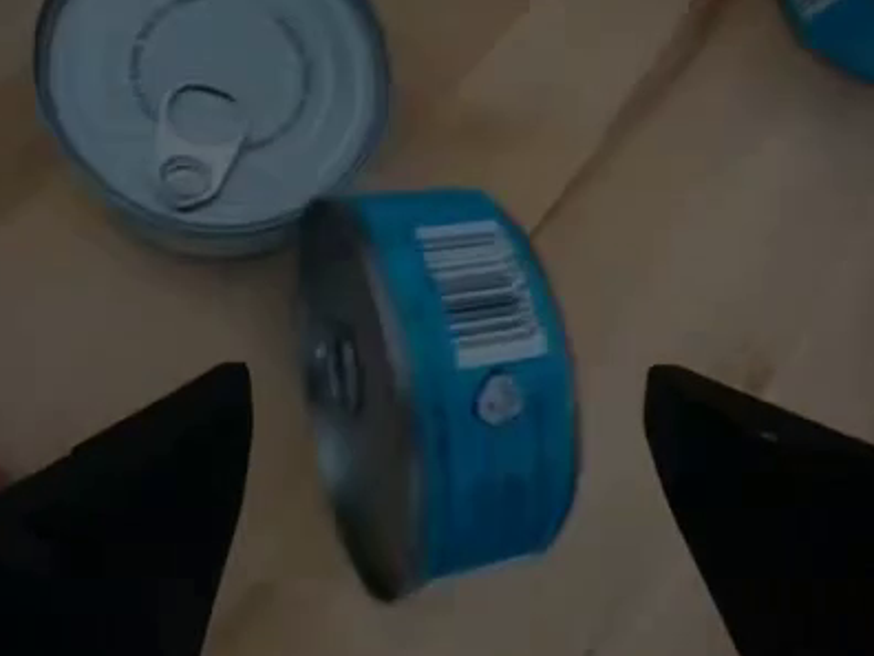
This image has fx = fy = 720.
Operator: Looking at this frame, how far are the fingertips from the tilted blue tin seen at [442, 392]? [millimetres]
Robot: 9 millimetres
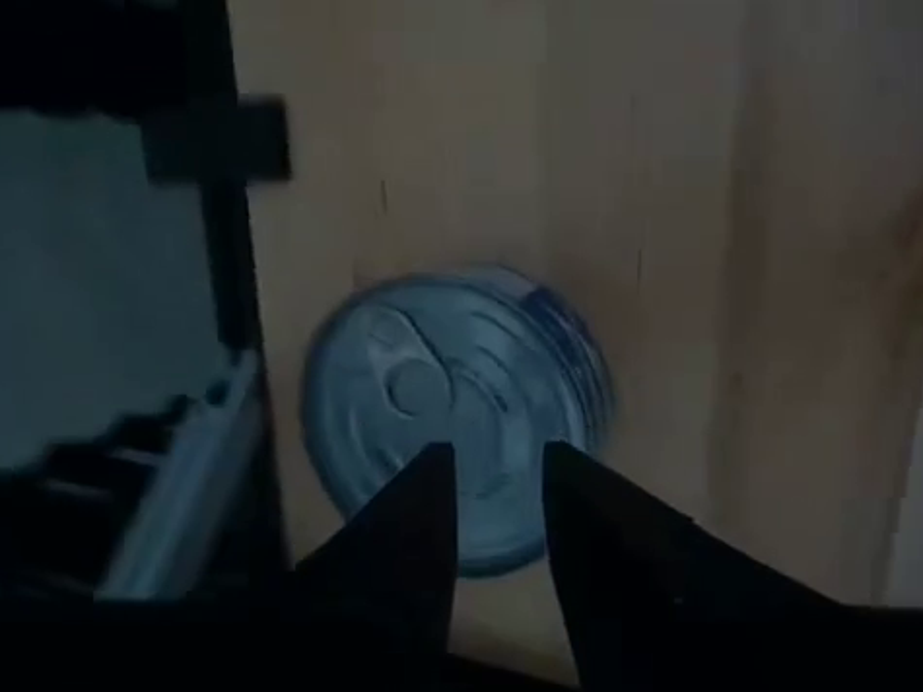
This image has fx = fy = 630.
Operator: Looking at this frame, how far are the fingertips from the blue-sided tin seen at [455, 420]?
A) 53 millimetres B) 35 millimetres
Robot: A)
